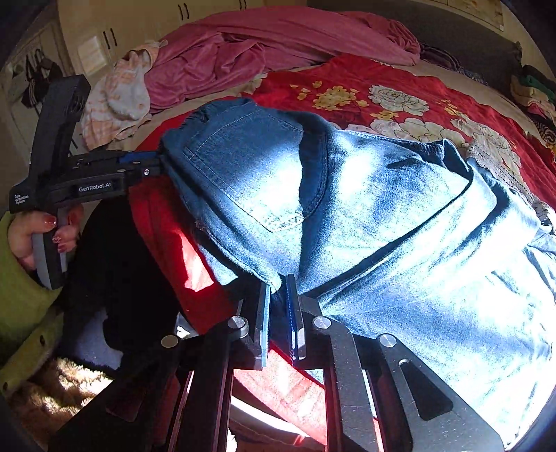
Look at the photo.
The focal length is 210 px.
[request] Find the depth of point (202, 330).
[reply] Point (202, 330) sits about 13.9 cm away.
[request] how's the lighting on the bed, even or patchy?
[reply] It's patchy, with strong sunlight nearly washing out parts of the denim while other areas are in shadow.
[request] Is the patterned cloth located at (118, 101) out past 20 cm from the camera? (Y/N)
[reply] Y.
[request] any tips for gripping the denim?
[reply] Pinch a firm edge such as the waistband or a seam, and lift slowly so the red cloth underneath doesn't come along.
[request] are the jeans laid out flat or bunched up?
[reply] They're bunched and creased, not laid out flat.
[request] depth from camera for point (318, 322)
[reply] 7.6 cm.
